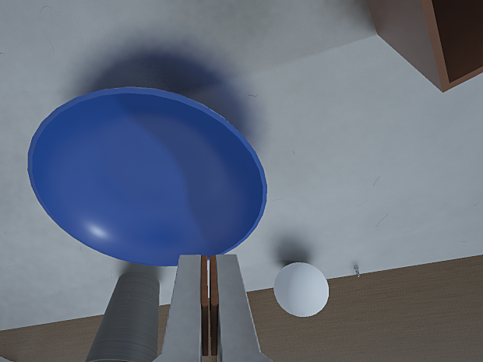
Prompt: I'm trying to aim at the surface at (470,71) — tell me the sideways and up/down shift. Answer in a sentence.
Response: Shift 0.104 m right and 0.057 m up.

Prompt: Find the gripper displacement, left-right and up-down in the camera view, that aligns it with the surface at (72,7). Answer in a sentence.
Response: Jog 0.075 m left and 0.081 m up.

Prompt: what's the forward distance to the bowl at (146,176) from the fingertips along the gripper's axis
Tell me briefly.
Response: 0.161 m in the pointing direction.

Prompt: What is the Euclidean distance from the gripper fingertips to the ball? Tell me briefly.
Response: 0.231 m from the fingertips.

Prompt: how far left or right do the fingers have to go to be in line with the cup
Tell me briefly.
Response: Roughly 0.079 m left.

